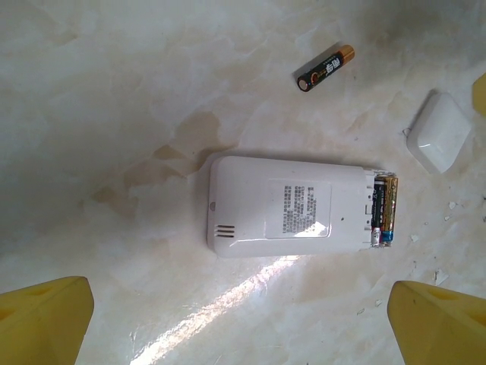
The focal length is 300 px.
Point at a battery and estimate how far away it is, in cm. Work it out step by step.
Location: (390, 182)
Opposite edges: (388, 176), (388, 242)
Size in pixels = 242 − 176 = 66 px
Actual size ≈ 4.3 cm
Distance = focal length × actual size ÷ size in pixels = 300 × 4.3 ÷ 66 = 19.5 cm
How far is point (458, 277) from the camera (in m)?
0.24
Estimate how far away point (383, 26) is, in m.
0.21
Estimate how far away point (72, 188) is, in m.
0.14
